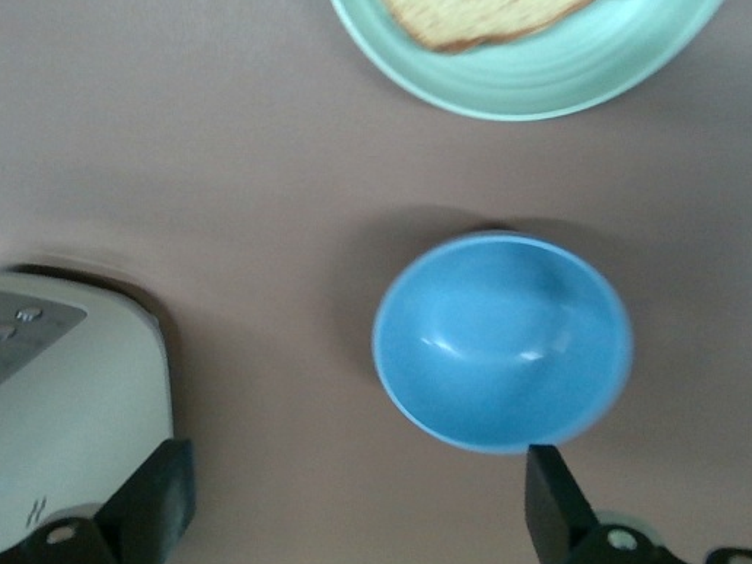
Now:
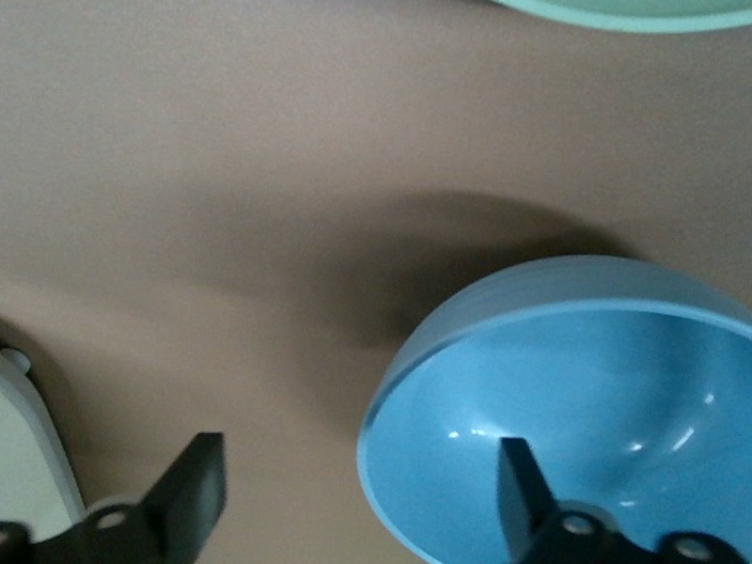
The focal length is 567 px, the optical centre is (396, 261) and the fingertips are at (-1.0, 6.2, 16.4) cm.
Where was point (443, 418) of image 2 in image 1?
[420, 328]
